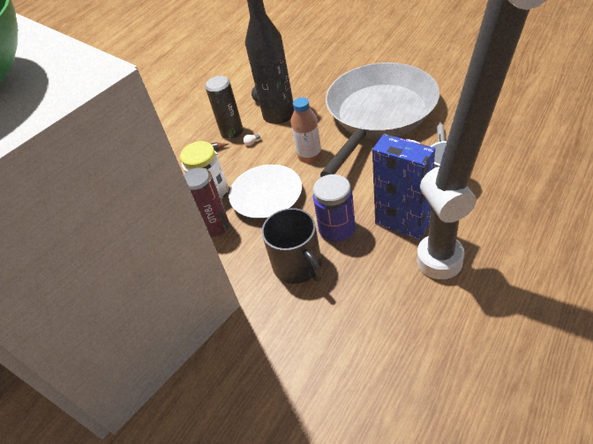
**Is the can at (x=224, y=107) less than 0.7 m away from where the picture was taken?**
No.

**Which is closer: the plate at (x=265, y=190), the jar at (x=334, y=208)? Answer in a sentence.**
Between the plate at (x=265, y=190) and the jar at (x=334, y=208), the one more in the foreground is the jar.

**what is distance of the bottle at (x=305, y=131) to the camera
Answer in m. Answer in a sentence.**
The distance between the lens and the bottle at (x=305, y=131) is 0.975 m.

**What's the length of the vector from the bottle at (x=305, y=131) to the can at (x=224, y=107), in m? Answer in a sentence.**
The can at (x=224, y=107) lies at a distance from the bottle at (x=305, y=131) of about 0.199 m.

